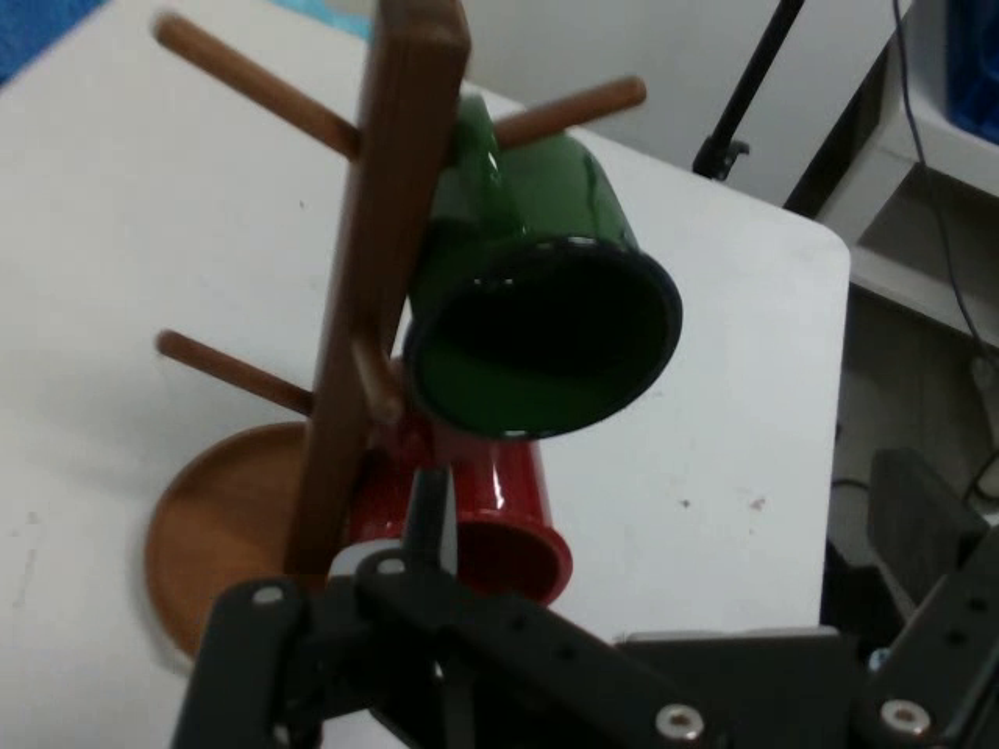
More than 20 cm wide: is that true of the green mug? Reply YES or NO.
NO

